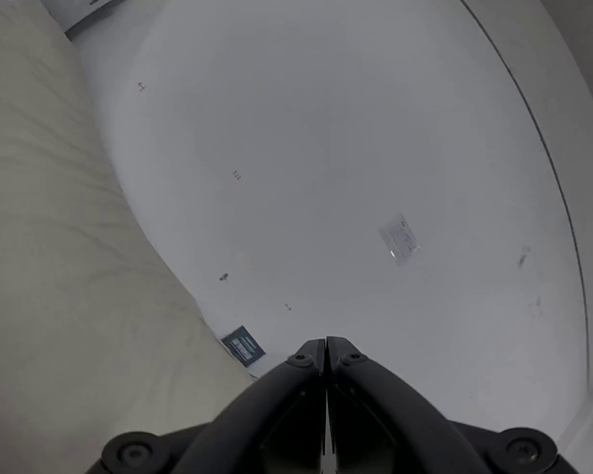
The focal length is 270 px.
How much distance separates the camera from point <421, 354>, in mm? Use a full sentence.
The camera sees point <421, 354> at a depth of 1349 millimeters.
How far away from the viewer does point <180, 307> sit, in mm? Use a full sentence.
In this image, the depth of point <180, 307> is roughly 934 millimeters.
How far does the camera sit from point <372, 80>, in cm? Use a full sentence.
Along the camera's viewing axis, point <372, 80> is 125.8 centimeters out.
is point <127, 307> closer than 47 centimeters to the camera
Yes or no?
no
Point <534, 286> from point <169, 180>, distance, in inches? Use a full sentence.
The actual distance between point <534, 286> and point <169, 180> is close to 96.5 inches.
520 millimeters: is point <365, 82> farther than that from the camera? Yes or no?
yes
